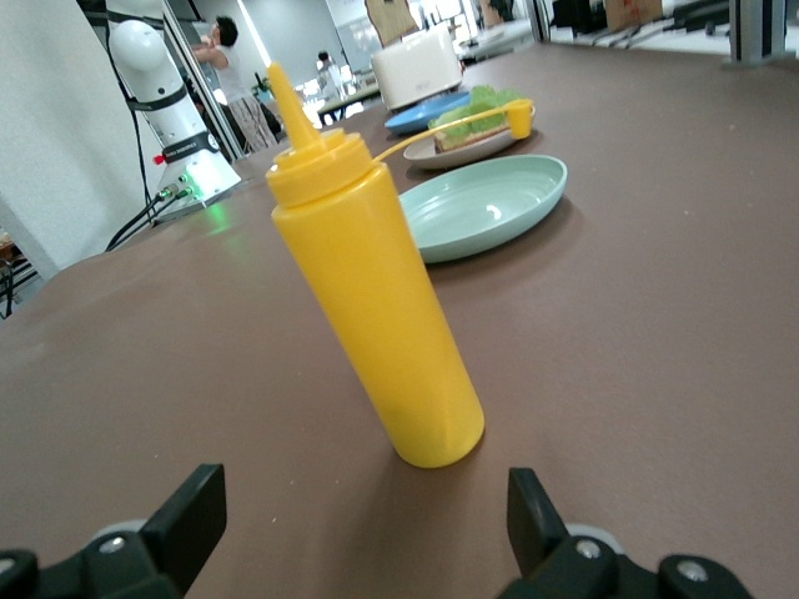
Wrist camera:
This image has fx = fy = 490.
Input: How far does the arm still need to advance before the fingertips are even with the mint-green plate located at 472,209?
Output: 13.1 inches
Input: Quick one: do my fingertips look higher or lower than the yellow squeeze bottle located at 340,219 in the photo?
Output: lower
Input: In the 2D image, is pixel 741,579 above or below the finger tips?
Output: below
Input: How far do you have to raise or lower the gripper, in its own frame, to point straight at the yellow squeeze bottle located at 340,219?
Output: 3.4 inches up
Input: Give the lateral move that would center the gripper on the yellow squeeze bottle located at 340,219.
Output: 0.4 inches left
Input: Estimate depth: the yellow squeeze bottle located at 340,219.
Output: 6.5 inches
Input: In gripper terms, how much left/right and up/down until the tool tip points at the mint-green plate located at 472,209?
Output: 3.3 inches right, 4.5 inches up
